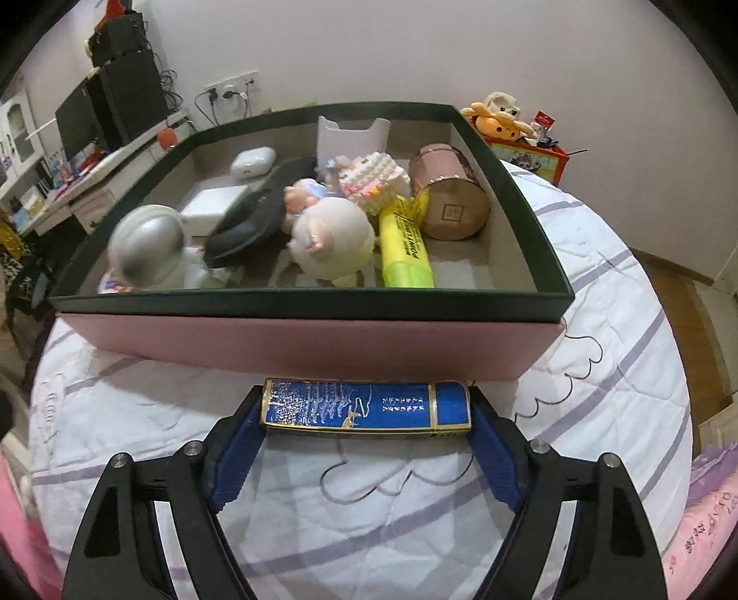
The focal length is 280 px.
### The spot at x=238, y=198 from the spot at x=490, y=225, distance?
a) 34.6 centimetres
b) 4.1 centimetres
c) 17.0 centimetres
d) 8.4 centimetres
c

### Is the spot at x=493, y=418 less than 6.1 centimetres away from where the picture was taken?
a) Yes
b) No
b

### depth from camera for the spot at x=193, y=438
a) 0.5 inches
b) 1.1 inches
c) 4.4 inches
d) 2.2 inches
c

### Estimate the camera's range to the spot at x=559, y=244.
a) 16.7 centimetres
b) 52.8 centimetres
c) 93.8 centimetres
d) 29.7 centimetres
a

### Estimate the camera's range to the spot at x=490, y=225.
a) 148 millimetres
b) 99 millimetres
a

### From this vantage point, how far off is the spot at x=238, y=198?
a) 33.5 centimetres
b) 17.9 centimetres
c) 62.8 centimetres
b

